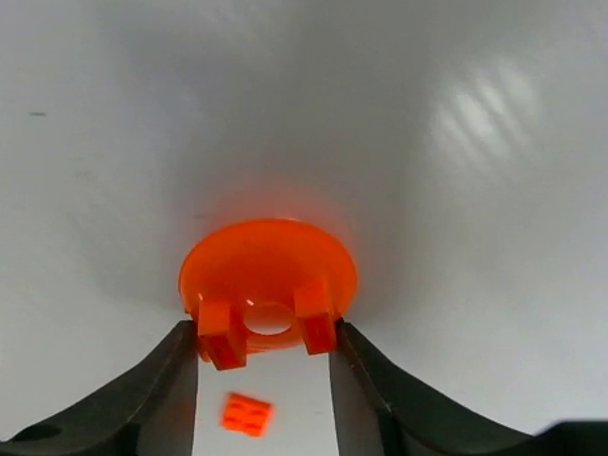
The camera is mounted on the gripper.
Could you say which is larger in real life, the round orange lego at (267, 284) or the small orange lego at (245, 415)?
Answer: The round orange lego.
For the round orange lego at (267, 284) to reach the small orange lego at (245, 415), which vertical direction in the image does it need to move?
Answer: Down.
